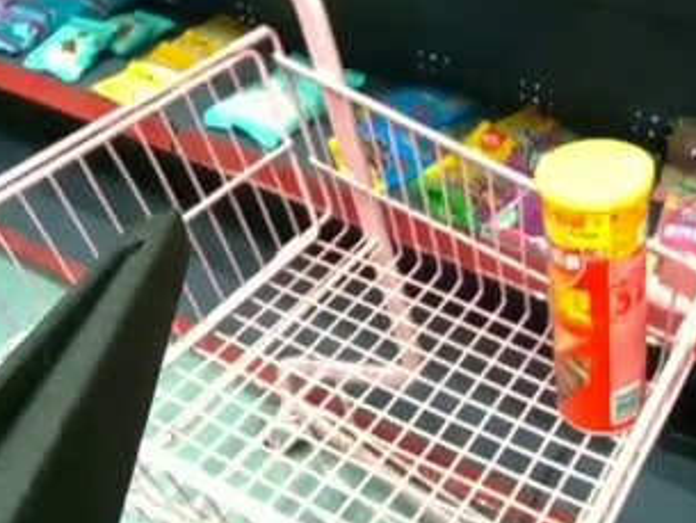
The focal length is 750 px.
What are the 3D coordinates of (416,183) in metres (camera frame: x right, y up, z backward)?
(0.090, 0.095, -0.924)

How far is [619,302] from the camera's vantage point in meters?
0.460

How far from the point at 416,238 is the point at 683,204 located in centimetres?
30.6

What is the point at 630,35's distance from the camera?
890 mm

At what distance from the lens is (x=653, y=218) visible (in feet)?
2.719

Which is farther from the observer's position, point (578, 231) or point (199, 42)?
point (199, 42)

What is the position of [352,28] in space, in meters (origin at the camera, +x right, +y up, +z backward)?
(0.012, 0.349, -1.130)

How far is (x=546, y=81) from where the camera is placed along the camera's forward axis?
99.6cm

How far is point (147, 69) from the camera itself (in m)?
1.144

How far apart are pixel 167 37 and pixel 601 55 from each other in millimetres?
691

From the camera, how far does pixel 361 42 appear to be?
3.727 ft

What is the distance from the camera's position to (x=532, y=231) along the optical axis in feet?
2.709

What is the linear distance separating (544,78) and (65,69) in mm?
712

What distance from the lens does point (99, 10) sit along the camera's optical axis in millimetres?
1282

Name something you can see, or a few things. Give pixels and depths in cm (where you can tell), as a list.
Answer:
- can (596,284): 45.3 cm
- cart (268,375)

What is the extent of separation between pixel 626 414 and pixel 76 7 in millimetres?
1143
